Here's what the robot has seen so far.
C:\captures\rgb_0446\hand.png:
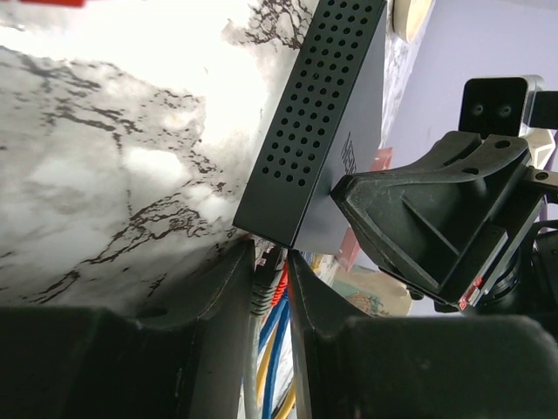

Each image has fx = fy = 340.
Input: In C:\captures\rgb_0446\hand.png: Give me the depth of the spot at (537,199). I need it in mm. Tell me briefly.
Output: Depth: 189 millimeters.
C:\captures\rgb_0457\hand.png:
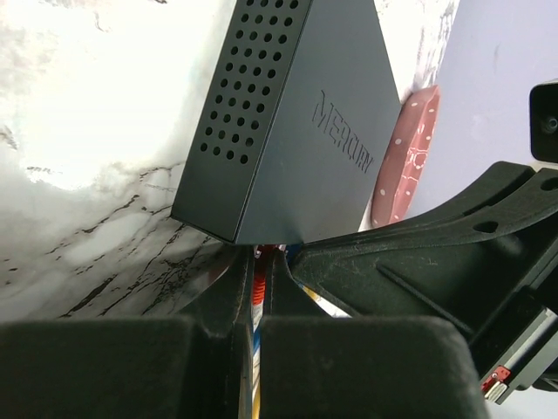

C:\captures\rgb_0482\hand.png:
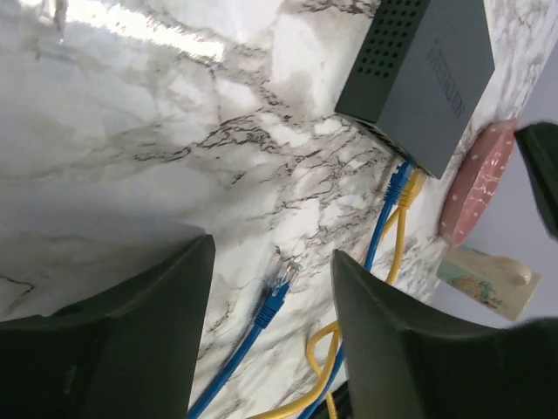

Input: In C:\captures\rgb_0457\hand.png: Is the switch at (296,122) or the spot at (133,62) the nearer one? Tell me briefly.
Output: The spot at (133,62), it seems.
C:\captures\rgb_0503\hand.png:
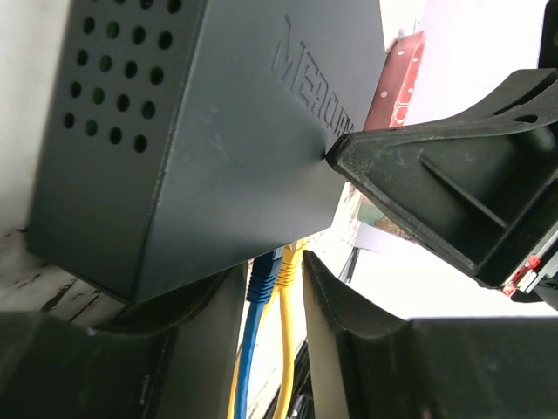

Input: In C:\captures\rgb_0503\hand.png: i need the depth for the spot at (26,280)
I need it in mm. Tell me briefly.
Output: Somewhere near 63 millimeters.
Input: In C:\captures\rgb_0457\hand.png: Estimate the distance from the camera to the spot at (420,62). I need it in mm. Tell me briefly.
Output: Estimated at 372 millimeters.
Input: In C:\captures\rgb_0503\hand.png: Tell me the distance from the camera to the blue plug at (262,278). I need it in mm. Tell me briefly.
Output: 140 millimeters or so.
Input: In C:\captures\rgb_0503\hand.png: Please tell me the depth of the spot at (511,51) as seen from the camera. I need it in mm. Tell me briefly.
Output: About 494 millimeters.
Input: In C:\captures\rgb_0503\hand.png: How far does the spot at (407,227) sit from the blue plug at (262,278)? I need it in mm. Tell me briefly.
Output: Roughly 65 millimeters in a straight line.
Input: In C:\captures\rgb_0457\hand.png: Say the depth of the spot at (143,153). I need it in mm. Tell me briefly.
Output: Looks like 90 millimeters.
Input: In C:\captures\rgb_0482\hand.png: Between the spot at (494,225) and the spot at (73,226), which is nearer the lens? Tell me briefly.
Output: The spot at (73,226) is nearer the lens.
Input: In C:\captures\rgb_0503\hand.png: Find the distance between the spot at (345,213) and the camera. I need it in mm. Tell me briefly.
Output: Estimated at 426 millimeters.
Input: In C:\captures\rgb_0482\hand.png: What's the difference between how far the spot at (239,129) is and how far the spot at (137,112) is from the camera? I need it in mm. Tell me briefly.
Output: 33 millimeters behind.
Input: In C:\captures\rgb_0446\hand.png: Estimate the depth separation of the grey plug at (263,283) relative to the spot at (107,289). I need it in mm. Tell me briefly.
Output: Looks like 68 millimeters.
